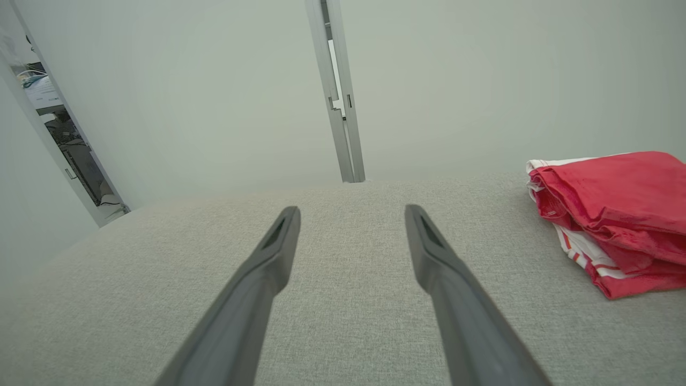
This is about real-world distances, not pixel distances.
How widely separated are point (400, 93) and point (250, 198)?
1.547ft

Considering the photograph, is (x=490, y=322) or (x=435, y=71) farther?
(x=435, y=71)

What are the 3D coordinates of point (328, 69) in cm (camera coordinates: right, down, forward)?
(-3.8, -33.3, 71.7)

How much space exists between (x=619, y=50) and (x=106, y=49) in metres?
1.422

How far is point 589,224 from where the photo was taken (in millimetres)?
229

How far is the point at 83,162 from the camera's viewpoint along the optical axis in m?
1.656

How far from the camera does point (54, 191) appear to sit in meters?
0.773

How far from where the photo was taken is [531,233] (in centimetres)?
30.0

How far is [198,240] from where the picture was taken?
16.37 inches

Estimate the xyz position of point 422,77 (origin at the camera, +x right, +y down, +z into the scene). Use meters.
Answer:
(0.207, -0.295, 0.677)

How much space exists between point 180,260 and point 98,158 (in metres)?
1.036

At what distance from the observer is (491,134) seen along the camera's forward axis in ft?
2.321

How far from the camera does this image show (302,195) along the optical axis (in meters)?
0.507

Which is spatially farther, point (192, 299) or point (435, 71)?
point (435, 71)

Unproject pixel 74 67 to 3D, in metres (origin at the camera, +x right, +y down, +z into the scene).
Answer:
(-0.933, -0.433, 0.869)

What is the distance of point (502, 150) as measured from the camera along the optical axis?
72.0cm

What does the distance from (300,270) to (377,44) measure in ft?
1.969

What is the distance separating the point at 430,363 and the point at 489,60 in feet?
2.249

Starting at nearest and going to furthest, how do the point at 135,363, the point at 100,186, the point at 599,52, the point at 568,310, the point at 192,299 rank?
the point at 568,310, the point at 135,363, the point at 192,299, the point at 599,52, the point at 100,186

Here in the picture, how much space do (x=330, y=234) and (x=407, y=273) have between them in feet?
0.400

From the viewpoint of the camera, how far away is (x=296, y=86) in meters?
0.753

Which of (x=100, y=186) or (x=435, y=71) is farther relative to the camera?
(x=100, y=186)

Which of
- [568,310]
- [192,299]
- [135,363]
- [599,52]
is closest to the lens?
[568,310]
